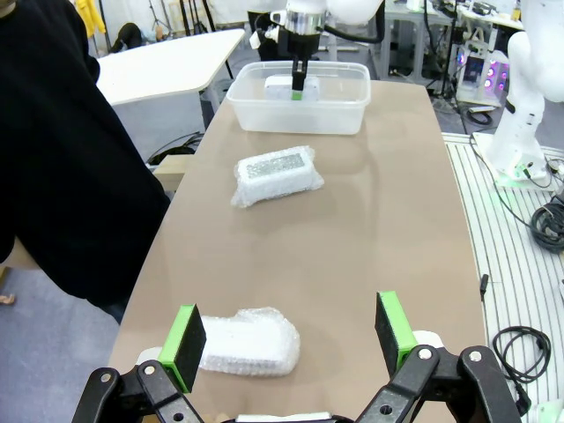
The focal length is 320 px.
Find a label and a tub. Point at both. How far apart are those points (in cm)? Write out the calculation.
Label: pixel (275, 165), depth ≈ 60.6 cm
Tub: pixel (349, 119), depth ≈ 68.0 cm
Difference across the image ≈ 20.0 cm
Depth difference = 68.0 − 60.6 = 7.4 cm
Distance = √(difference across the image² + depth difference²) = √(20.0² + 7.4²) = 21.3 cm
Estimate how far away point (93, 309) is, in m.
1.515
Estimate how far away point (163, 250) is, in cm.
56.8
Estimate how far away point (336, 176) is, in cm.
64.8
